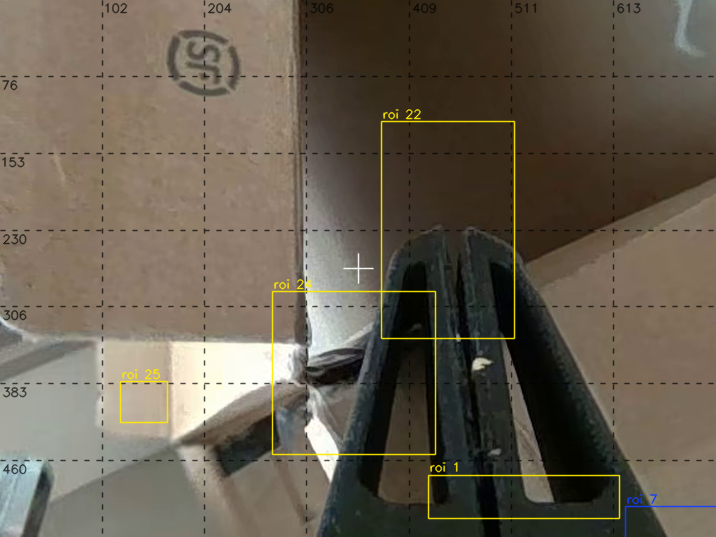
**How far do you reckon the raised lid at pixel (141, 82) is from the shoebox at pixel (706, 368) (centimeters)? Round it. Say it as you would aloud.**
eleven centimetres

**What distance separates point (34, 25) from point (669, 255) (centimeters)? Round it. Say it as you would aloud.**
twelve centimetres

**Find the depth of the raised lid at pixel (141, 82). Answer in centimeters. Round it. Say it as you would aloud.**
thirteen centimetres

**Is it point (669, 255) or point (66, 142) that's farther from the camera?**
point (669, 255)

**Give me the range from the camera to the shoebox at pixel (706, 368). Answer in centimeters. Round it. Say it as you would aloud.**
fourteen centimetres

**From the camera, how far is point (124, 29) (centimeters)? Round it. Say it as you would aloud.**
thirteen centimetres

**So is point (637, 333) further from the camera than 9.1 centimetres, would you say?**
yes

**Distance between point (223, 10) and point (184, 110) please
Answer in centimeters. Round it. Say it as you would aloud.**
two centimetres

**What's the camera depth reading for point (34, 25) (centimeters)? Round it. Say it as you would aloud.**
thirteen centimetres

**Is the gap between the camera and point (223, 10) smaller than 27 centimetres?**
yes

